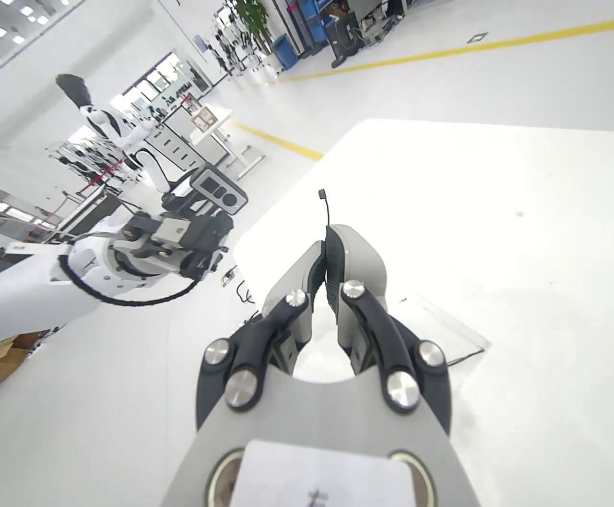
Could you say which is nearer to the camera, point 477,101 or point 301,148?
point 477,101

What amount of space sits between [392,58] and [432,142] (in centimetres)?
278.0

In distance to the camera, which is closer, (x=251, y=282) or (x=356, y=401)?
(x=356, y=401)

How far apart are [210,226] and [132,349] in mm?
2358

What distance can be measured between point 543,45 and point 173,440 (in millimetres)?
3386

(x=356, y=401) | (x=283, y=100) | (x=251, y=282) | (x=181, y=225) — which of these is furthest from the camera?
(x=283, y=100)

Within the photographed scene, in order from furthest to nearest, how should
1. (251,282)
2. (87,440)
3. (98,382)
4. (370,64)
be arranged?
(370,64)
(98,382)
(87,440)
(251,282)

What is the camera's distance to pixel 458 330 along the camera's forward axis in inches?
10.57

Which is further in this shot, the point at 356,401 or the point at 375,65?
the point at 375,65

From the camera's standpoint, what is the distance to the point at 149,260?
19.8 centimetres

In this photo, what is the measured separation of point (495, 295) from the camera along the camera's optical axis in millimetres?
270

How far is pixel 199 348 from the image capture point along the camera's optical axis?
140.3 cm

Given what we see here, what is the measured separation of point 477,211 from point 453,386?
0.25m

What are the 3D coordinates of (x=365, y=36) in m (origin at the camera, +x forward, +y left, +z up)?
(3.048, -0.573, 2.862)

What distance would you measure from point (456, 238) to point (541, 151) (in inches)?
7.98

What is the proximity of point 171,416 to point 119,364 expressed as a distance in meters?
0.95

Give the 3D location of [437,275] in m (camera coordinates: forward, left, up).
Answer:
(0.316, -0.166, -0.057)

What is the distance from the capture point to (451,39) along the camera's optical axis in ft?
6.84

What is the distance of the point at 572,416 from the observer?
192 millimetres

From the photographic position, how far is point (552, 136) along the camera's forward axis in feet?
1.16

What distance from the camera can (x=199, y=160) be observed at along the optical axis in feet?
10.11

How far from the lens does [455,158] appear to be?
0.43 m

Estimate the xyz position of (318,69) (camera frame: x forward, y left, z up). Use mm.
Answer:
(3557, 113, 2796)
